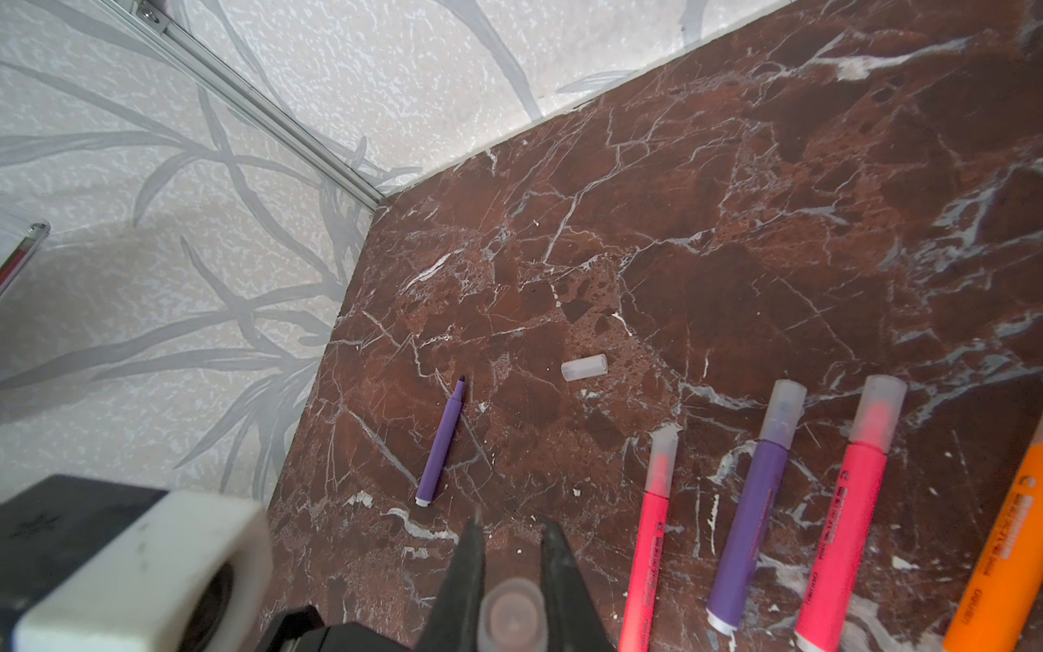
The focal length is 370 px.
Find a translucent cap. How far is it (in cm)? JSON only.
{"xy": [784, 413], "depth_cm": 21.4}
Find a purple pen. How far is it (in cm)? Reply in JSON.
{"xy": [432, 469], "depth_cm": 36.0}
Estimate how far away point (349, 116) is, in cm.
60.0
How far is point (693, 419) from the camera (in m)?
0.25
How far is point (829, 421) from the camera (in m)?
0.21
